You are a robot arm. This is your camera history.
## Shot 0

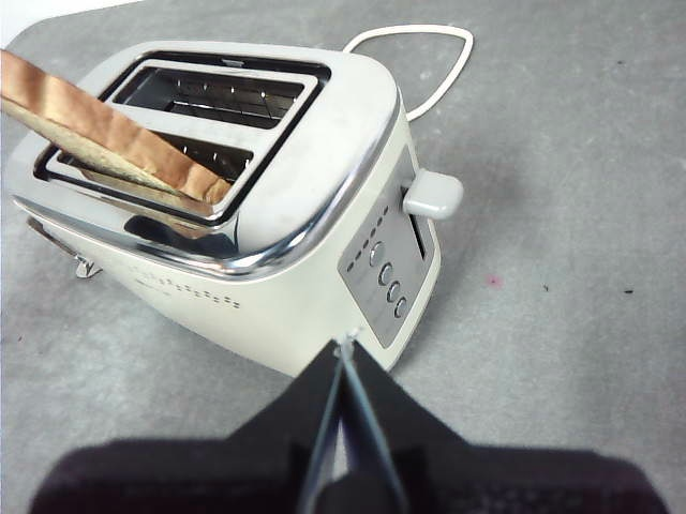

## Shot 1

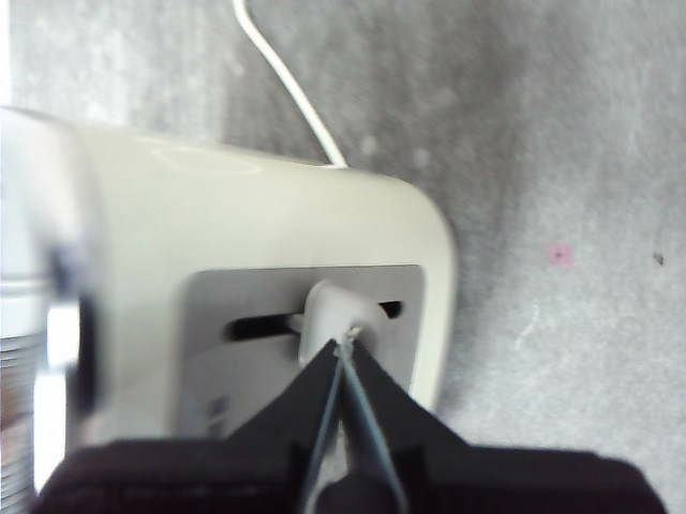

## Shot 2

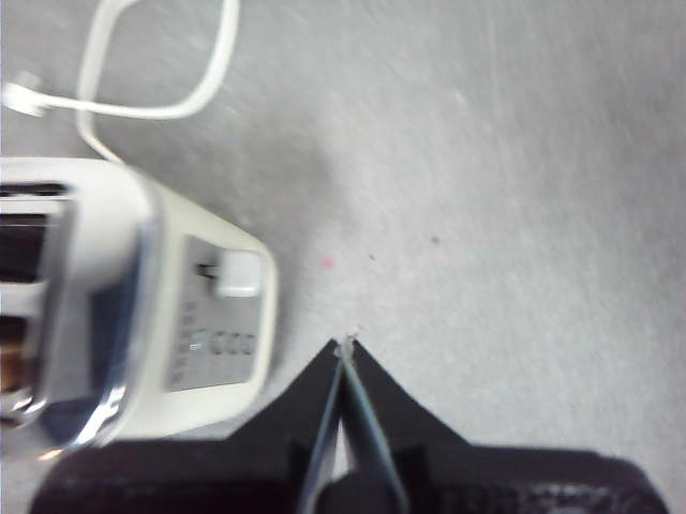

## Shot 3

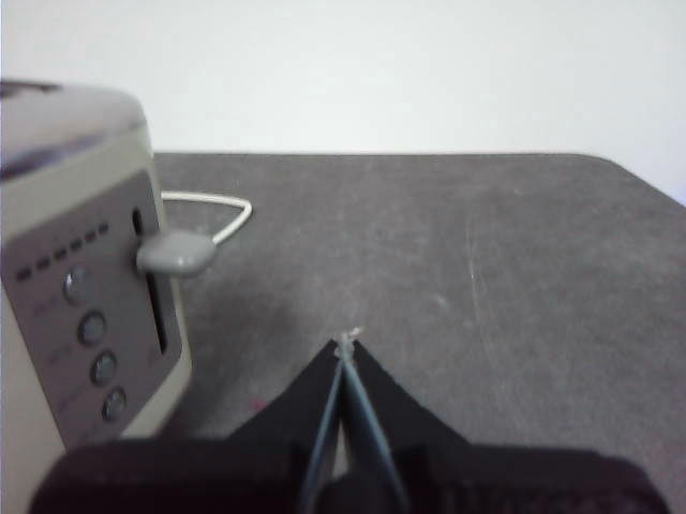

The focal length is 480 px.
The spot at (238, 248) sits 46.5 centimeters from the camera.
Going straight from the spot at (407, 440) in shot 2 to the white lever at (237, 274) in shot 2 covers 20.1 centimeters.
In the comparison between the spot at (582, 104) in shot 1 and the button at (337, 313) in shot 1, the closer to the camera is the button at (337, 313) in shot 1.
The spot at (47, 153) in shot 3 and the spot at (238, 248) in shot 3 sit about 30.4 centimeters from each other.
